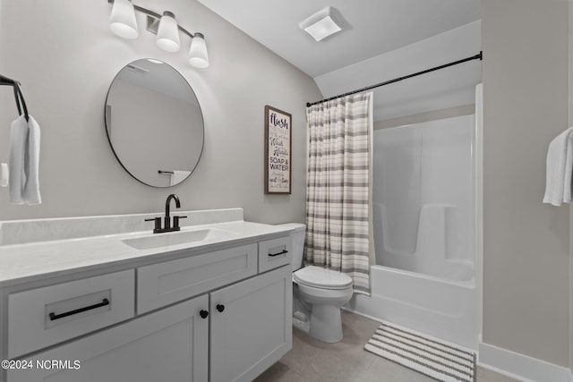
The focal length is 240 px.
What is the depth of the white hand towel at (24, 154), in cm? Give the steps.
Endpoints: (23, 115), (24, 204)
Physical size ≈ 28.4 cm
Size in the image = √((24 - 23)² + (204 - 115)²) = 89 px
Distance = focal length × physical size / size in the image = 240 × 28.4 / 89 = 76.6 cm
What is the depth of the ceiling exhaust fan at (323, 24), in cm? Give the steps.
Endpoints: (299, 26), (332, 9)
Physical size ≈ 28.5 cm
Size in the image = √((332 - 299)² + (26 - 9)²) = 37 px
Distance = focal length × physical size / size in the image = 240 × 28.5 / 37 = 184.9 cm
